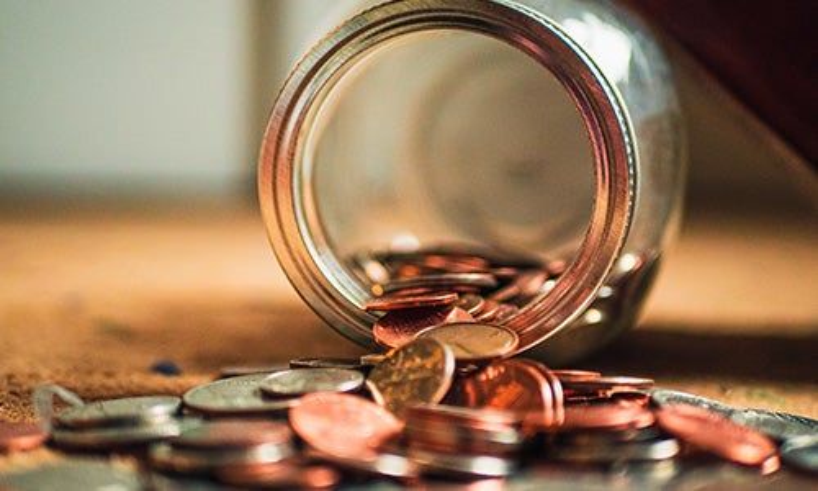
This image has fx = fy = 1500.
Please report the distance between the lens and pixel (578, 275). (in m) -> 0.264 meters
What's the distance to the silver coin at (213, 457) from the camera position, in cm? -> 22.1 centimeters
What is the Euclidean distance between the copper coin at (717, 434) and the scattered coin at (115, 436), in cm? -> 9.4 centimeters
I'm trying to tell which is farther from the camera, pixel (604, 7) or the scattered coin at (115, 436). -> pixel (604, 7)
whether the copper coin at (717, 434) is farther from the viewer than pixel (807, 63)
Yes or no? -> no
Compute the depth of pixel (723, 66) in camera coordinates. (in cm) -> 31.5 centimeters
